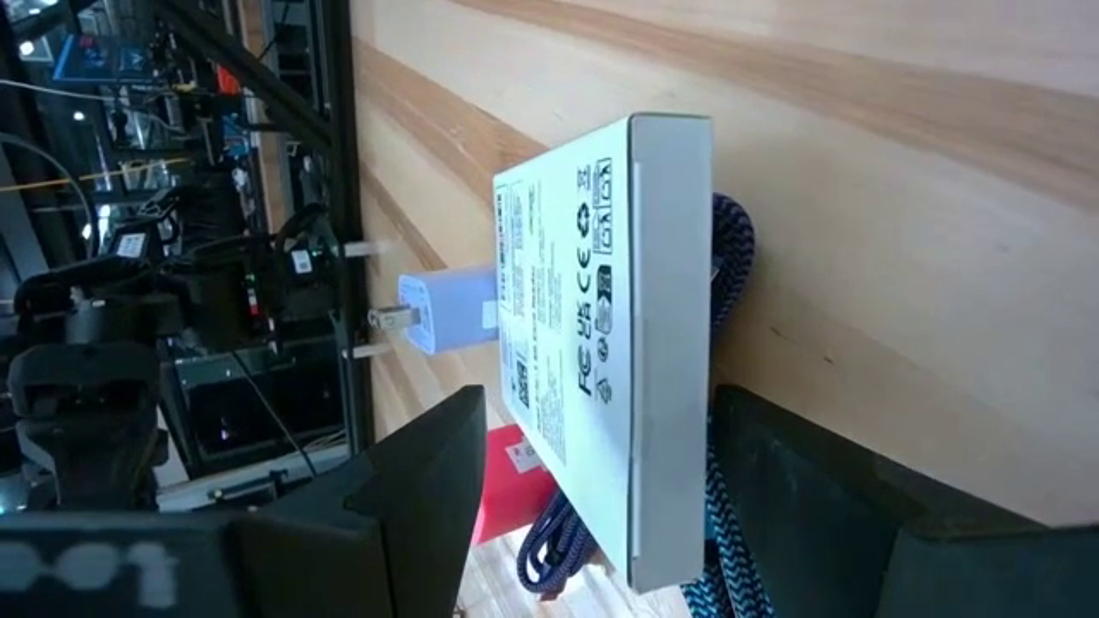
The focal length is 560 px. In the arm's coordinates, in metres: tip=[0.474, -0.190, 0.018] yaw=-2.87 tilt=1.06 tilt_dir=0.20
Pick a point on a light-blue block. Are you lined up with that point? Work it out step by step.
Light-blue block: pixel (438, 313)
Spot straight below the gripper: (605, 411)
Error right in the picture: about -0.084 m
Error up in the picture: about 0.001 m
Picture right, in the arm's axes = (cos(yaw), sin(yaw)) = (cos(-2.87), sin(-2.87)) = (-0.963, -0.268)
Picture up, in the arm's axes = (-sin(yaw), cos(yaw)) = (0.268, -0.963)
Move = error right * picture right + error up * picture up = -0.084 * (-0.963, -0.268) + 0.001 * (0.268, -0.963) = (0.081, 0.022) m
Target = tip + move = (0.474, -0.190) + (0.081, 0.022) = (0.555, -0.168) m
Distance to move = sqrt(0.081^2 + 0.022^2) = 0.084 m
Lined up (within 0.02 m)? 0.084 >= 0.02, so no
